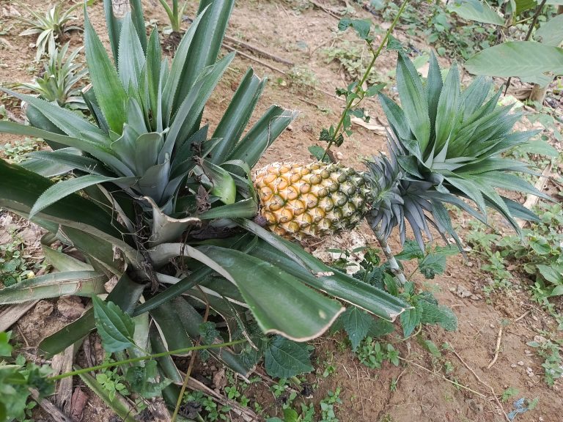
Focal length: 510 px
- Compare the depth of the pineapple leaf near 322,274 and the pineapple near 413,168. Which is farther?
- the pineapple
- I'd like to know which is nearer the camera: the spot at 413,152 or the spot at 129,46.
- the spot at 129,46
- From the camera, how far is the spot at 305,216?
- 68.3 centimetres
- Roughly how far is the pineapple near 413,168 from the pineapple leaf near 322,274 in the actual scene?
- 24.8 centimetres
- need distance the spot at 129,46 to the spot at 305,216
- 30.5 centimetres
- Looking at this photo, what's the depth of the spot at 266,127?
- 74.1 centimetres
- How far would I have to move to get from the spot at 413,152 to the spot at 266,127 in a straight line?
- 21.2 centimetres
